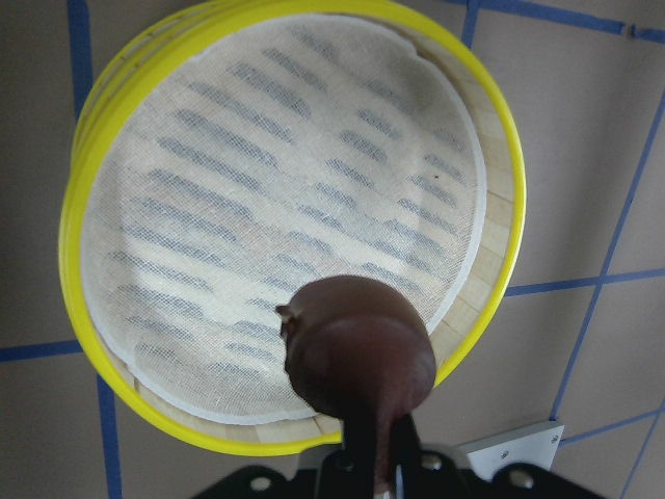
From this vantage point, how far off is the spot at (567,54)?
The depth is 38.0 cm.
From the spot at (45,404), how far is the spot at (130,83)?
25.6 cm or so.
Which is farther out, the spot at (339,400) or the spot at (130,83)?
The spot at (130,83), by depth.
The spot at (91,445) is further than the spot at (401,190) by how much?
Roughly 8.5 cm.
Along the viewing direction, how far away is the spot at (45,404)?
Approximately 32.0 cm.
The spot at (622,36) is how far from the camera?
It's roughly 39.6 cm from the lens.
